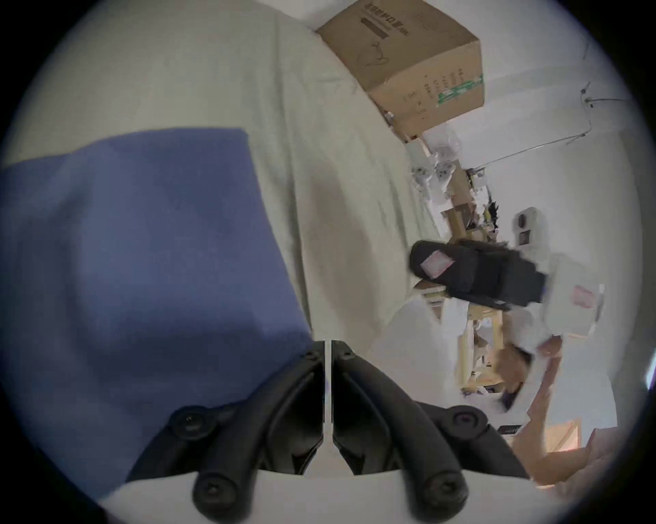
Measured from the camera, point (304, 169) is 16.3 cm away.
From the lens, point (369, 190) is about 25.4 cm away.
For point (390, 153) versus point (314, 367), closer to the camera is point (314, 367).
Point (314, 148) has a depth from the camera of 18.1 cm.
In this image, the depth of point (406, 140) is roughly 73.1 cm.
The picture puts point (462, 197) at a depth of 130.3 cm.
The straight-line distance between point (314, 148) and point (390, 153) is 30.6 cm.
